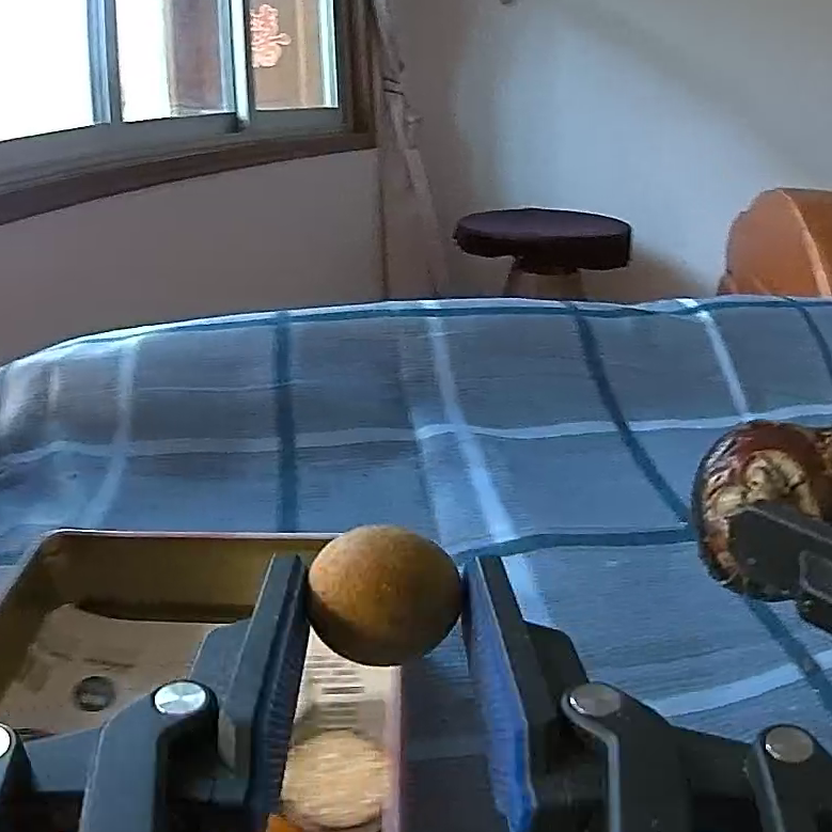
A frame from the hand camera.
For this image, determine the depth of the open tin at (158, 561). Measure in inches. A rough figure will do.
approx. 10 in
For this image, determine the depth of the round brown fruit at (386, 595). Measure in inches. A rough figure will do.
approx. 4 in
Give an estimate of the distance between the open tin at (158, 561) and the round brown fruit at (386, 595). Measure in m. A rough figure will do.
approx. 0.17 m
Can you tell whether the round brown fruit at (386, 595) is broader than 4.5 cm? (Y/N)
N
